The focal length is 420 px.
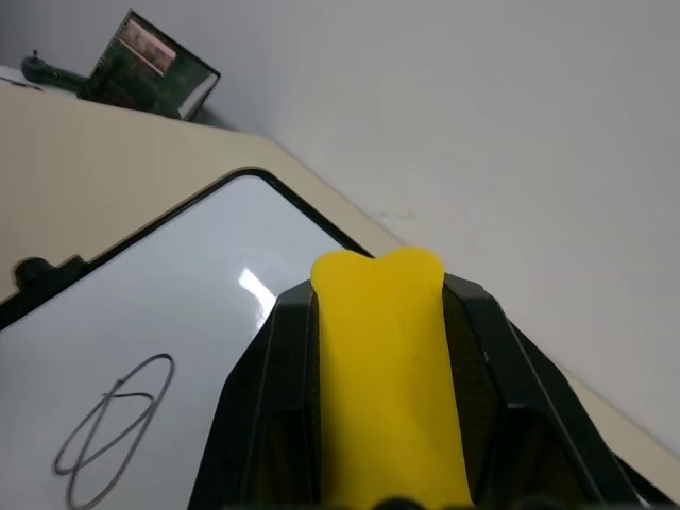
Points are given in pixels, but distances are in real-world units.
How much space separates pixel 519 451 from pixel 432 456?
17mm

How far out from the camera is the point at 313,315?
83mm

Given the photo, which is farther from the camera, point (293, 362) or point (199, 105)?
point (199, 105)

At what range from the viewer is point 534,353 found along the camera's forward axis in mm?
71

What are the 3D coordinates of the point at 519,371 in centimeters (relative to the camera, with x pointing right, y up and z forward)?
(2.9, -1.8, 6.5)

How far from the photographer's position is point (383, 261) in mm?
96

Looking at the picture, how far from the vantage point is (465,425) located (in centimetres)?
7.4

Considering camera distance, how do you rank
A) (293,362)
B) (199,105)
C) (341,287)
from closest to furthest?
(293,362)
(341,287)
(199,105)

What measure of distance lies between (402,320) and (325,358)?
0.059 ft

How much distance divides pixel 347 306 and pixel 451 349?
2.3 cm

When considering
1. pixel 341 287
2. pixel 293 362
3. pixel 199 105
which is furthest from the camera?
pixel 199 105

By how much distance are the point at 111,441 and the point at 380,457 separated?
70 mm

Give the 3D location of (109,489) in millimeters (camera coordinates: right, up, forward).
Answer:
(-52, -55, 96)

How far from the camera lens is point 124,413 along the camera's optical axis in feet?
0.349

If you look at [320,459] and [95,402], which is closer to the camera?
[320,459]

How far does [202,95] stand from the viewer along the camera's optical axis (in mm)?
740

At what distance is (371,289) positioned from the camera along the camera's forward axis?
0.092m

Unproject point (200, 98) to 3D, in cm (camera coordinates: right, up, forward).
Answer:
(-24.0, 27.9, 74.3)

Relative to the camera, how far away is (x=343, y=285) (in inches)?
3.64

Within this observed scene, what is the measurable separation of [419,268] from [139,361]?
78 mm

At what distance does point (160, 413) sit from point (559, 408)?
9.2cm

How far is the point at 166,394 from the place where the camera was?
10.9 cm

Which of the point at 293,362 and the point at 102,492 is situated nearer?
the point at 293,362
